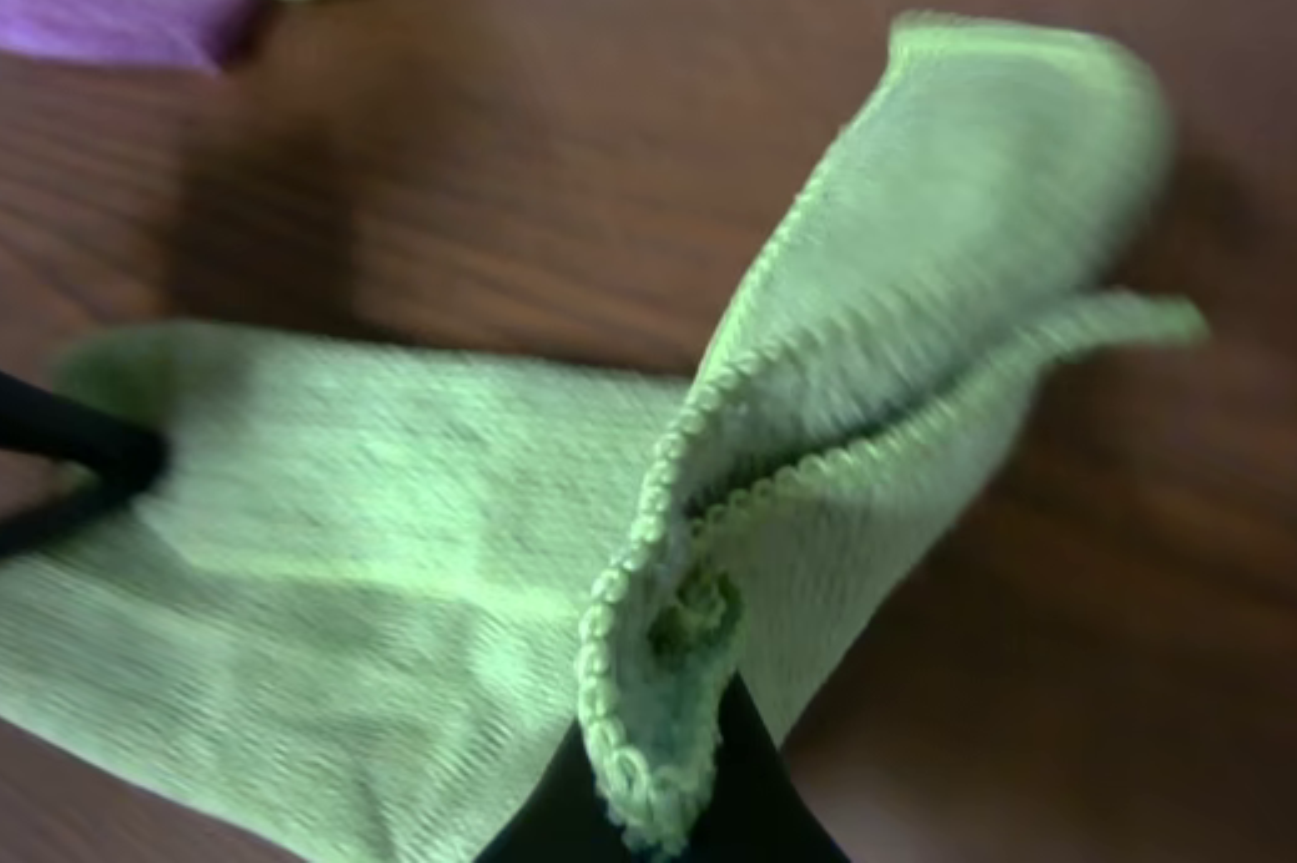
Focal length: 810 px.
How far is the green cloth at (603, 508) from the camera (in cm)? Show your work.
Real size ≈ 27.8 cm
Endpoints: (33, 733), (1136, 299)
Size in the image = √((1136 − 33)² + (733 − 299)²) = 1185 px
Distance = focal length × real size ÷ size in the image = 810 × 27.8 ÷ 1185 = 19.0 cm
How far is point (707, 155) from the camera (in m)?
0.216
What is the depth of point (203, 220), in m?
0.265
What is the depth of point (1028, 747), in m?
0.150
